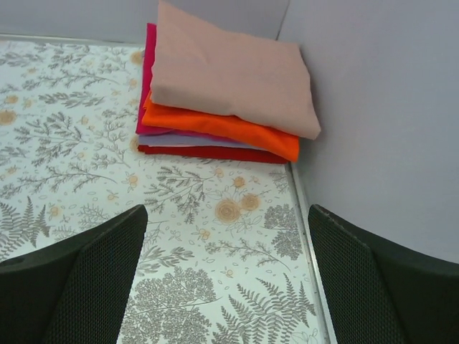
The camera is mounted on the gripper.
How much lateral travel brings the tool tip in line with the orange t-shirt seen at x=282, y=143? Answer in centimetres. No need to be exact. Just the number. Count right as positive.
+8
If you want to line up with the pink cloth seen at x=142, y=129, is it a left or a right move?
left
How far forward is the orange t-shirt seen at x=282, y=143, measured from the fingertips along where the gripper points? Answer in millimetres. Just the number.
218
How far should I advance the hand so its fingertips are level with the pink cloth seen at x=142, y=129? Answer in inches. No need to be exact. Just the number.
9
